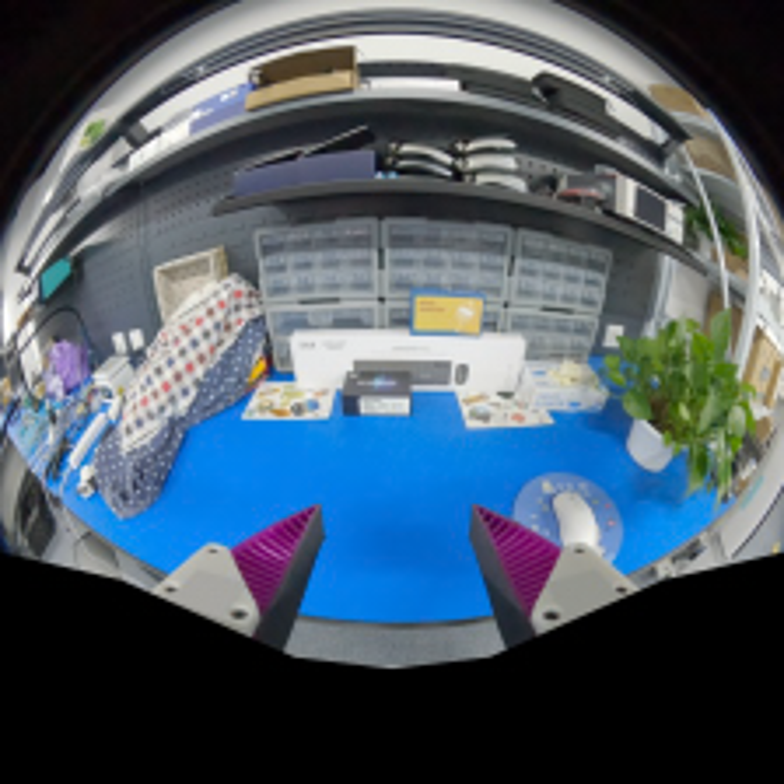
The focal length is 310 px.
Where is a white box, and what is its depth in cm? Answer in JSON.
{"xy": [323, 358], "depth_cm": 67.4}
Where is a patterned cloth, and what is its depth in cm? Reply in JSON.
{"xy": [197, 337], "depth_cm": 58.0}
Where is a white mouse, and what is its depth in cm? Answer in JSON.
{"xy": [575, 519], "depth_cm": 39.7}
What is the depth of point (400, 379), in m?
0.66
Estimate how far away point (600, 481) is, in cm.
46.5
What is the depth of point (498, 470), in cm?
50.9
